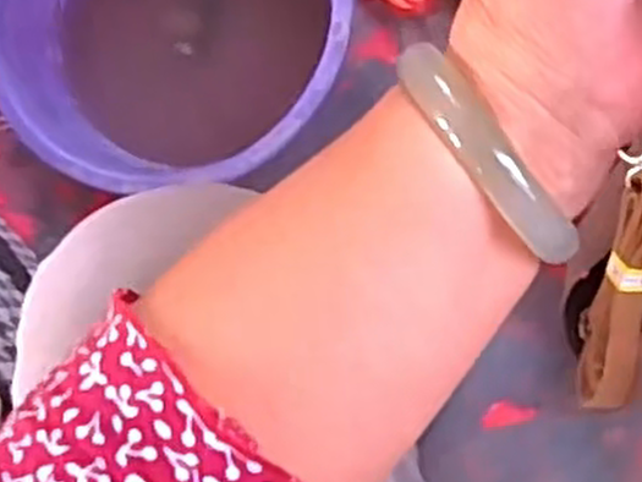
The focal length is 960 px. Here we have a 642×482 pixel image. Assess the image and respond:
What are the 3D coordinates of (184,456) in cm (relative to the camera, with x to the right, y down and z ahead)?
(-3.4, 5.5, 25.6)

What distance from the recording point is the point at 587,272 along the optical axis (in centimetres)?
70.4

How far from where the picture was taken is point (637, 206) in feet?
2.098

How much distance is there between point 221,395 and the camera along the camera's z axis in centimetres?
25.5

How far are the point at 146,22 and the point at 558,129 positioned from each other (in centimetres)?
62.6

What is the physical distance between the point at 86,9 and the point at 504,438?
1.588 ft

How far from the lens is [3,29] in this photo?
793mm

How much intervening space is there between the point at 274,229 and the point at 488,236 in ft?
0.196

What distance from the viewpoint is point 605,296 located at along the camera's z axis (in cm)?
69.7

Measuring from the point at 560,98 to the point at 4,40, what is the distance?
64.0 centimetres

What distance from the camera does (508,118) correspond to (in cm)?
24.4

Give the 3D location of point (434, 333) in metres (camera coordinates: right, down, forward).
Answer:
(0.031, 0.025, 0.258)

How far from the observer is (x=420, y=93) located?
0.845 feet

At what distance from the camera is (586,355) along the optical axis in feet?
2.390

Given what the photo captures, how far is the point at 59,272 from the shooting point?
372mm

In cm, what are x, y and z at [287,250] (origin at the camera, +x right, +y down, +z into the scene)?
(-0.8, 0.2, 26.7)
